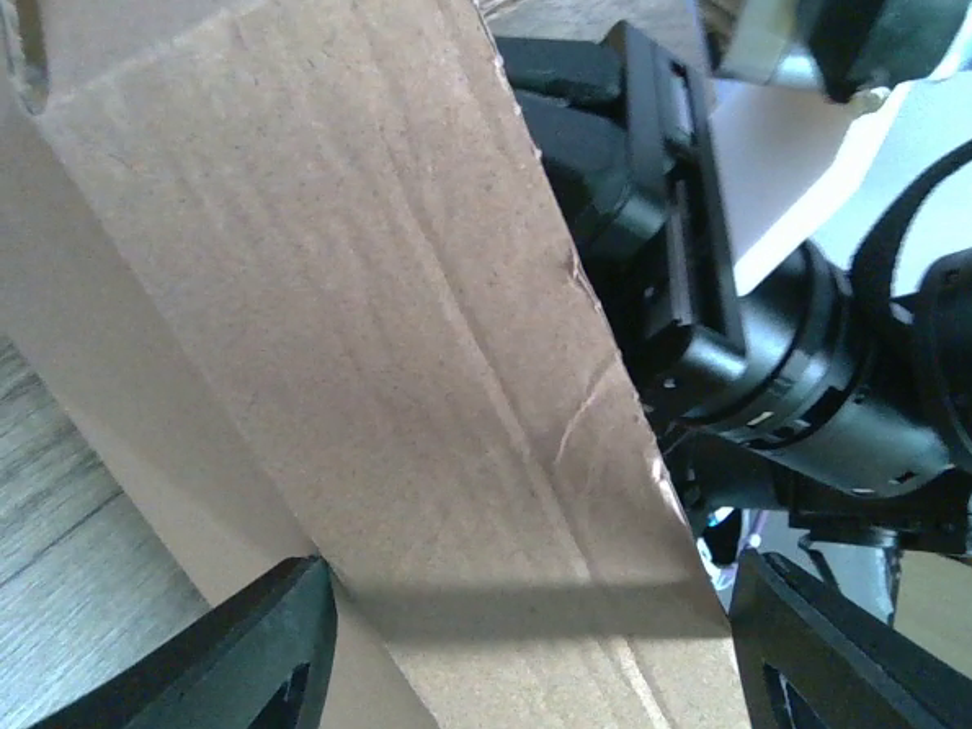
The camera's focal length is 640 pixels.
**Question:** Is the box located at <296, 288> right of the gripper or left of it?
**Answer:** left

